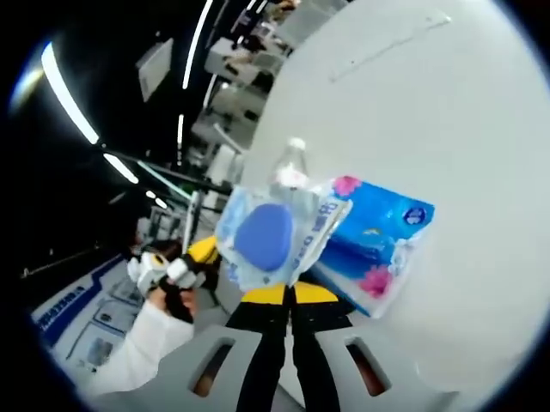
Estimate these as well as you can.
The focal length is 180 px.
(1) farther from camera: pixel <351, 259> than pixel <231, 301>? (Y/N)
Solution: N
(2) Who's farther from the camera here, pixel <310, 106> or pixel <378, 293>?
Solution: pixel <310, 106>
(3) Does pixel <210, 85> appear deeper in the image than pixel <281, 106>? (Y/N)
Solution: Y
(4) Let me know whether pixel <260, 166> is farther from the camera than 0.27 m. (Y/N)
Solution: Y
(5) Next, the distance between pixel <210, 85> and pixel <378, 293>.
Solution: ~5.226 m
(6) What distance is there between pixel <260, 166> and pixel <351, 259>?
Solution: ~0.419 m
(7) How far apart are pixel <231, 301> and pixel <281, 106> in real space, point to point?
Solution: ~0.614 m
